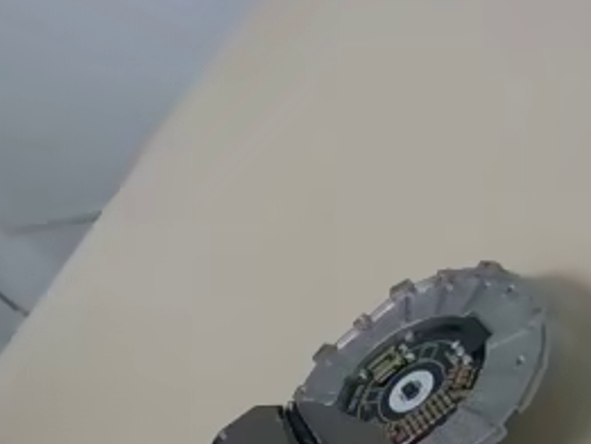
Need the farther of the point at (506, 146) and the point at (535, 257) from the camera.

The point at (506, 146)

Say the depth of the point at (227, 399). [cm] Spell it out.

Thirty-eight centimetres

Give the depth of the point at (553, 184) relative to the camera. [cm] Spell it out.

Thirty-four centimetres

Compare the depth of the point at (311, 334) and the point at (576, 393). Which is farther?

The point at (311, 334)

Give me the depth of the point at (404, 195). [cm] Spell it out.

Forty centimetres

